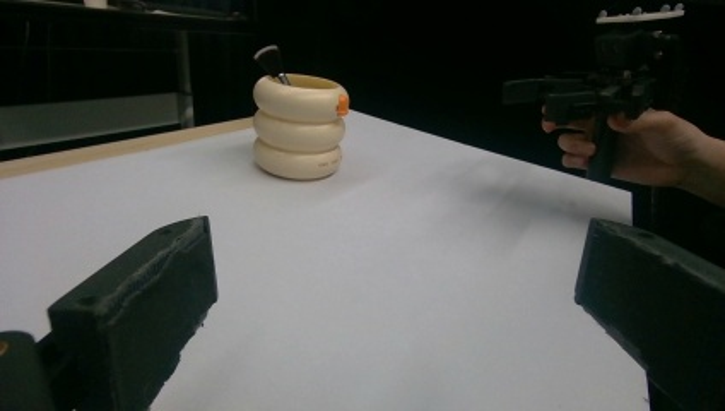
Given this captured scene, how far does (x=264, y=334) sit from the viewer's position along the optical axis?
222 mm

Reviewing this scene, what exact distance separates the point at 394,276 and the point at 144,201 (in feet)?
0.759

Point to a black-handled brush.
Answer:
(271,62)

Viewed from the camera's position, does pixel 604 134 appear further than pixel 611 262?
Yes

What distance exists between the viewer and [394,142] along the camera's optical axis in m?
0.582

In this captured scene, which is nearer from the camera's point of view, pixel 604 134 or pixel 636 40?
pixel 636 40

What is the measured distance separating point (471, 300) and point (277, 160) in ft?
0.794

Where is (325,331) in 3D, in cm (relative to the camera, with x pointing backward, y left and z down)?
(-23.2, 2.3, 7.8)

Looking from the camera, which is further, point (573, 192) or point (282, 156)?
point (573, 192)

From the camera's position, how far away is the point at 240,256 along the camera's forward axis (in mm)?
284

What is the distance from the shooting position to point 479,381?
0.216m

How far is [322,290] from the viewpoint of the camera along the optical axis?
0.265m

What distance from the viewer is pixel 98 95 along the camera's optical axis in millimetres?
1553

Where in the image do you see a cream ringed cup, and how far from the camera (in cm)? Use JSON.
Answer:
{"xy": [300, 125], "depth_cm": 38.3}

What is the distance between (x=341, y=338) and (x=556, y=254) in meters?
0.240

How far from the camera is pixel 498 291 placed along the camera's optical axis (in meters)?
0.293

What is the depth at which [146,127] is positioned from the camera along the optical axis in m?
1.596

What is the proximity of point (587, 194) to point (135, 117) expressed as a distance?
65.90 inches

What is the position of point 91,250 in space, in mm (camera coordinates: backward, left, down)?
(-263, 194, 32)
